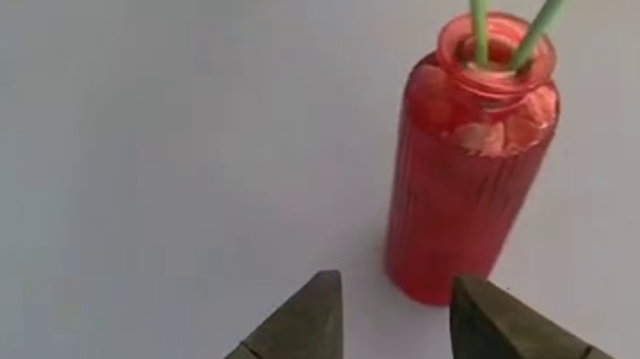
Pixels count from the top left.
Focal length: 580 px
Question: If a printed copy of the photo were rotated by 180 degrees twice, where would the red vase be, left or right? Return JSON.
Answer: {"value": "right"}

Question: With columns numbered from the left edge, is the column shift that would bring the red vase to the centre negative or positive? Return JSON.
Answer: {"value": "negative"}

